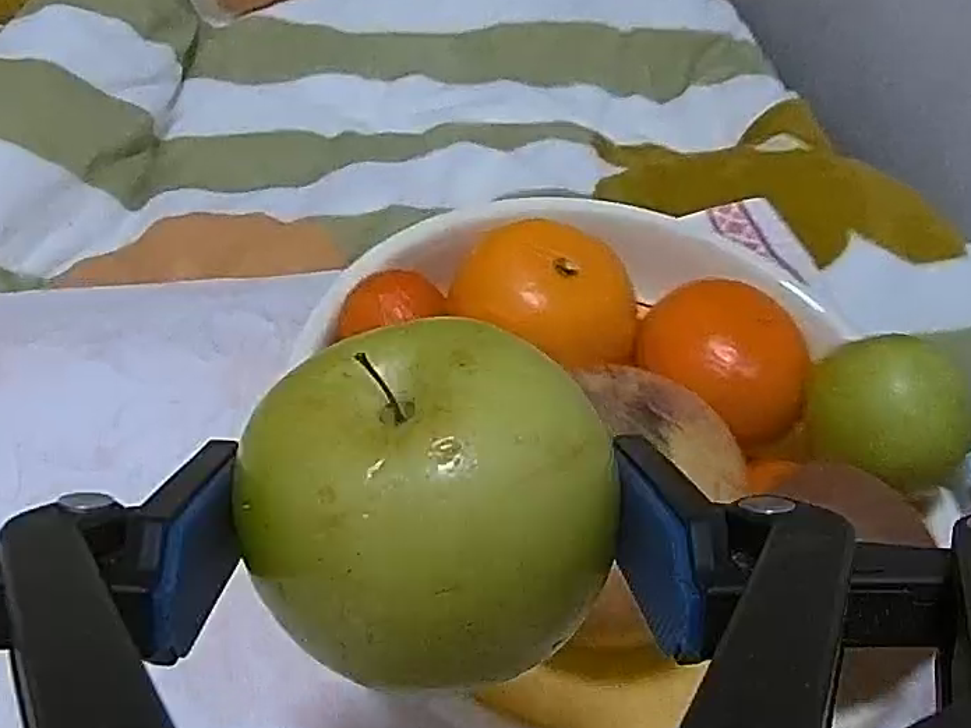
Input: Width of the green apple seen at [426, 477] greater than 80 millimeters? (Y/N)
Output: N.
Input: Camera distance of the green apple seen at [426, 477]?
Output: 122 millimeters.
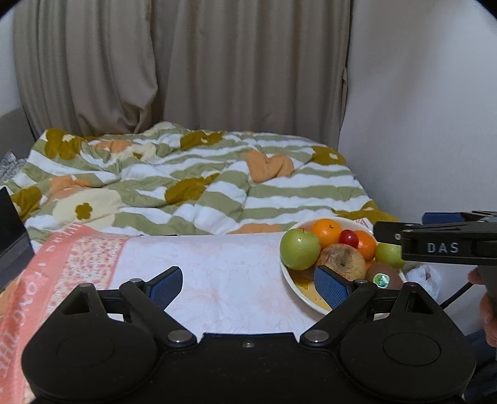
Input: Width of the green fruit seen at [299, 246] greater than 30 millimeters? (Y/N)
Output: Y.
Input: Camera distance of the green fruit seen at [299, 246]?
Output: 288 millimeters.
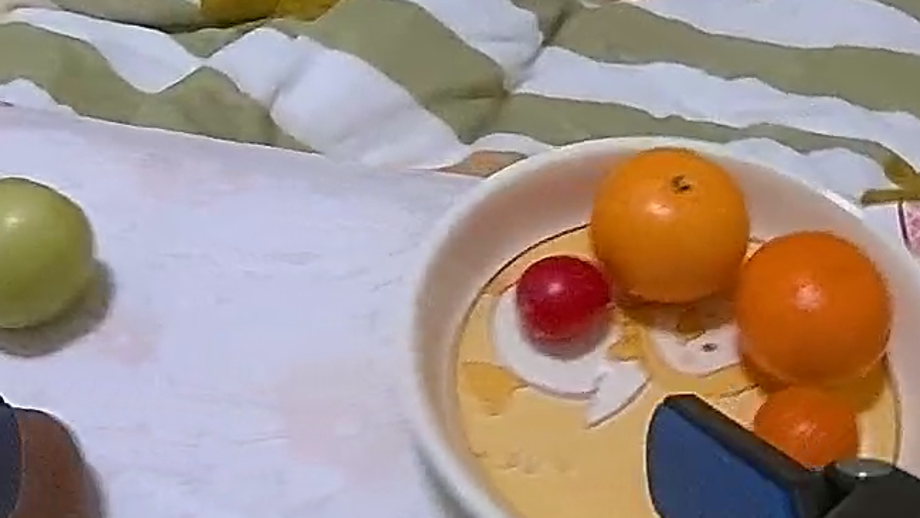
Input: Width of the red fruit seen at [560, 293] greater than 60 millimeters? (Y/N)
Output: N.
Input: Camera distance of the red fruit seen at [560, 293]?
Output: 356 millimeters.
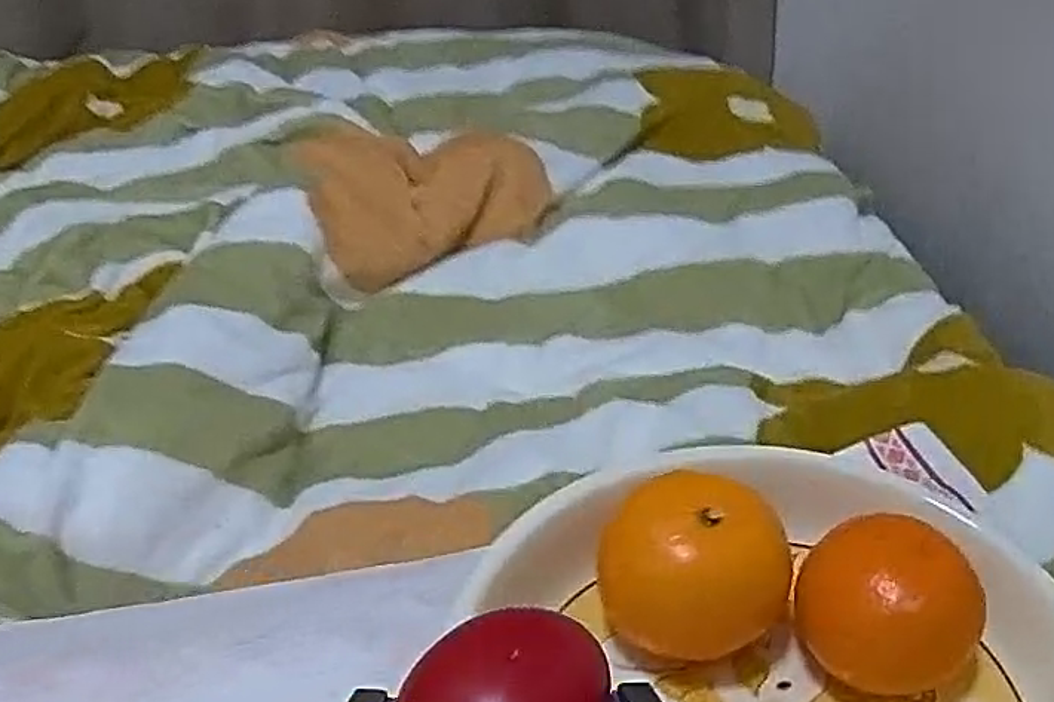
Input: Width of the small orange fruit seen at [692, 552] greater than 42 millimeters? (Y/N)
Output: Y.
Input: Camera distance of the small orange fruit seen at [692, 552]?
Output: 312 millimeters.
